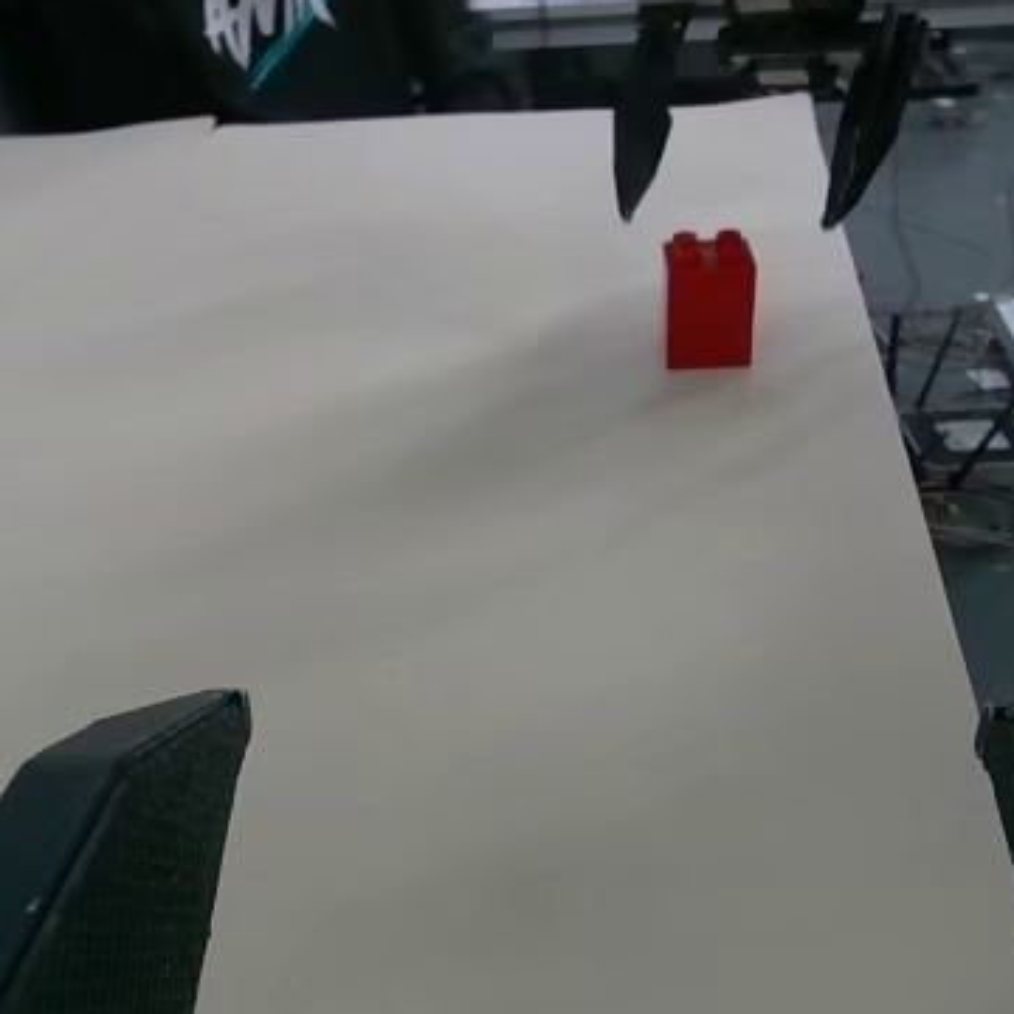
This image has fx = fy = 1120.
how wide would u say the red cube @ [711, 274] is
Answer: 28 millimeters
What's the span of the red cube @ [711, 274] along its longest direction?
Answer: 42 millimeters
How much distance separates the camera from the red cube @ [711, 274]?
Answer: 370 millimeters
